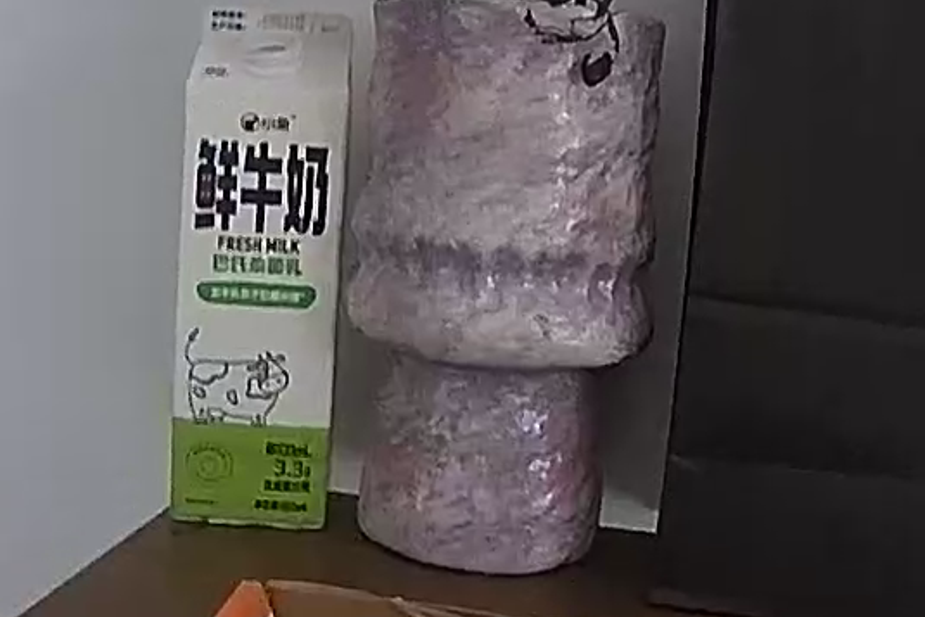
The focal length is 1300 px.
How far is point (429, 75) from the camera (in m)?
0.511
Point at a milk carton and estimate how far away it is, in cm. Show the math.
Location: (263, 159)
Edge pixels: (244, 523), (273, 14)
Apparent size = √((273 − 244)² + (523 − 14)²) = 510 px
True size ≈ 23.1 cm
Distance = focal length × true size ÷ apparent size = 1300 × 23.1 ÷ 510 = 58.9 cm
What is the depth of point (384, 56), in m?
0.533
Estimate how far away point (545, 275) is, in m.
0.513
